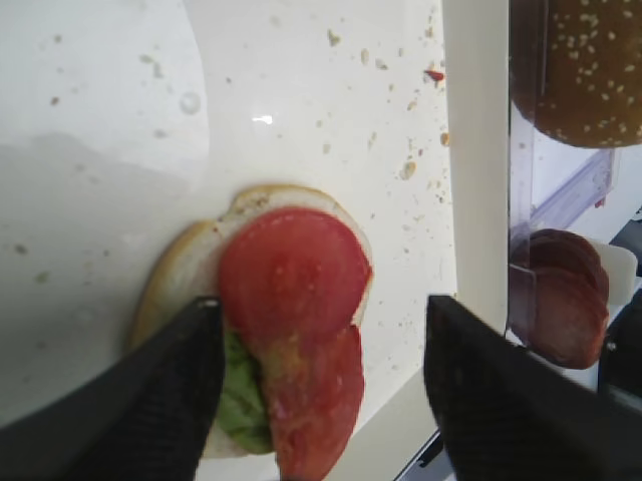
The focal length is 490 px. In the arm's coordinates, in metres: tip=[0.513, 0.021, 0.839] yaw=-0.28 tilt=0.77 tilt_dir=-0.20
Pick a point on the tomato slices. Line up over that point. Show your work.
Tomato slices: at (296, 301)
Spot straight below the gripper: (263, 297)
Gap right in the image ≈ 0.011 m
Gap up in the image ≈ -0.004 m
Image right, in the arm's axes = (cos(yaw), sin(yaw)) = (cos(-0.28), sin(-0.28)) = (0.961, -0.276)
Image up, in the arm's axes = (-sin(yaw), cos(yaw)) = (0.276, 0.961)
Move = gap right × image right + gap up × image up = 0.011 × (0.961, -0.276) + (-0.004) × (0.276, 0.961) = (0.009, -0.007) m
Target = tip + move = (0.513, 0.021) + (0.009, -0.007) = (0.522, 0.014) m
Length of the move = √(0.009² + (-0.007)²) = 0.011 m
Lined up before the move (within 0.02 m)? 0.011 < 0.02, so yes
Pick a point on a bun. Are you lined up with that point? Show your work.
Bun: at (181, 276)
Spot straight below the gripper: (263, 297)
Gap right in the image ≈ -0.017 m
Gap up in the image ≈ 0.008 m
Image right, in the arm's axes = (cos(yaw), sin(yaw)) = (cos(-0.28), sin(-0.28)) = (0.961, -0.276)
Image up, in the arm's axes = (-sin(yaw), cos(yaw)) = (0.276, 0.961)
Move = gap right × image right + gap up × image up = -0.017 × (0.961, -0.276) + 0.008 × (0.276, 0.961) = (-0.014, 0.012) m
Target = tip + move = (0.513, 0.021) + (-0.014, 0.012) = (0.499, 0.033) m
Length of the move = √((-0.014)² + 0.012²) = 0.018 m
Lined up (within 0.02 m)? 0.018 < 0.02, so yes
